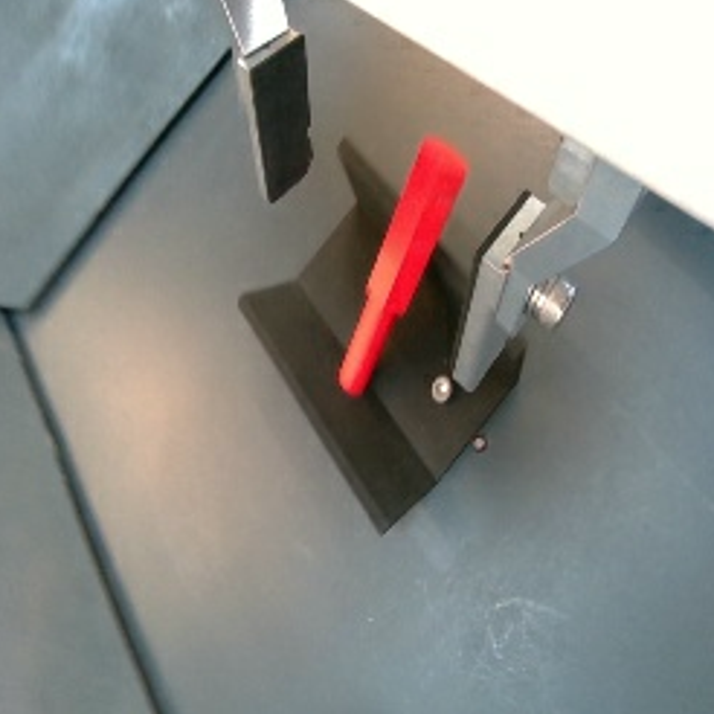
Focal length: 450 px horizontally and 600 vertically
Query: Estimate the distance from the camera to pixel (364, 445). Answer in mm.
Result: 218 millimeters
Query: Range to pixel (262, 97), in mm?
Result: 140 millimeters
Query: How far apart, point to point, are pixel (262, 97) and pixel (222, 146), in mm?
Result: 193 millimeters
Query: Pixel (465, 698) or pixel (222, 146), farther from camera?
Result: pixel (222, 146)
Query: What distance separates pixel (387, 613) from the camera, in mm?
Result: 226 millimeters
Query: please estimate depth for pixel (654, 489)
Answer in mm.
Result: 207 millimeters
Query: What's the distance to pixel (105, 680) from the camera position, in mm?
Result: 239 millimeters
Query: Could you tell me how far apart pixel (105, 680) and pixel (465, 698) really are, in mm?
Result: 188 millimeters
